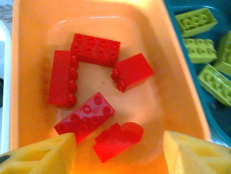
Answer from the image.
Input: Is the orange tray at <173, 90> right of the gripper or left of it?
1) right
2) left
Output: 1) right
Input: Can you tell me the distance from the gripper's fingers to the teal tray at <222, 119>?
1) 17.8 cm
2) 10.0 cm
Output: 1) 17.8 cm
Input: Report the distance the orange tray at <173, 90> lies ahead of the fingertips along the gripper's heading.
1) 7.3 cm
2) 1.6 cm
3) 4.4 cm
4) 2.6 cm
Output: 1) 7.3 cm
